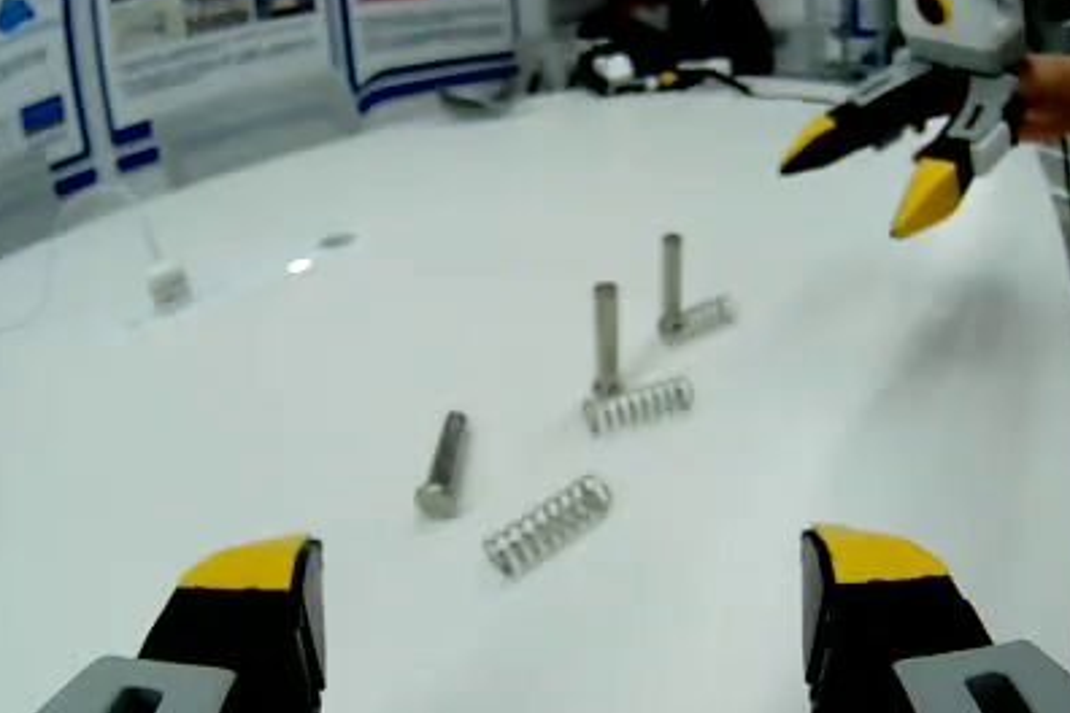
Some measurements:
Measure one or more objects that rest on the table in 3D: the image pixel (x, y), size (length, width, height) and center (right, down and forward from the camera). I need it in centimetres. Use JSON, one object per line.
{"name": "metal pin", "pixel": [439, 492], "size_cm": [3.9, 1.3, 1.9], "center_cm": [-3.5, 4.9, 23.6]}

